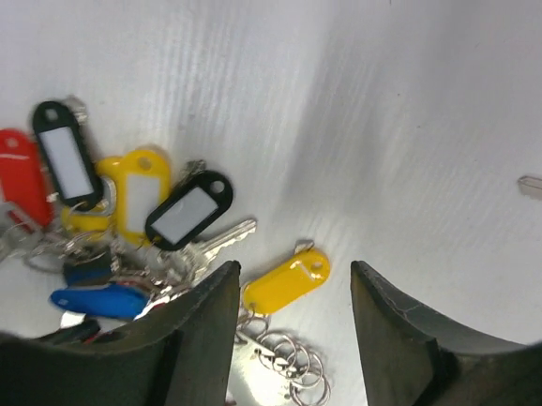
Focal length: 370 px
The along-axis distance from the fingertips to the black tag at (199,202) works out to 0.033 m.
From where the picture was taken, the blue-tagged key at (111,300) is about 0.186 m away.
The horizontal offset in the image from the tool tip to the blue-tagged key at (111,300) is 0.095 m left.
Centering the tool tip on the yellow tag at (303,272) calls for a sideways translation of 0.004 m right.
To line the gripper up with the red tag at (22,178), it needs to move 0.123 m left.
